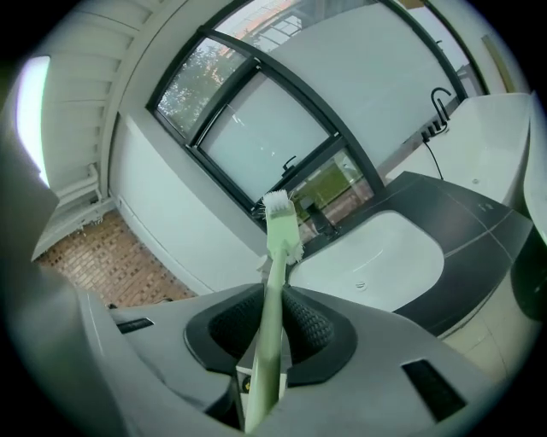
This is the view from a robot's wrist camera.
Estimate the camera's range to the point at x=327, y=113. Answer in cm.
Approximately 79.3 cm.
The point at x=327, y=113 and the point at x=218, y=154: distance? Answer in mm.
Approximately 1054 mm.
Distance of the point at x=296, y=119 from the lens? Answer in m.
Approximately 0.930 m.
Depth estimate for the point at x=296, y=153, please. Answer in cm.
Approximately 105.5 cm.
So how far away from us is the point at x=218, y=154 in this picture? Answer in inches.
Approximately 45.6 in.
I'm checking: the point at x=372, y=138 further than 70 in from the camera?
No.
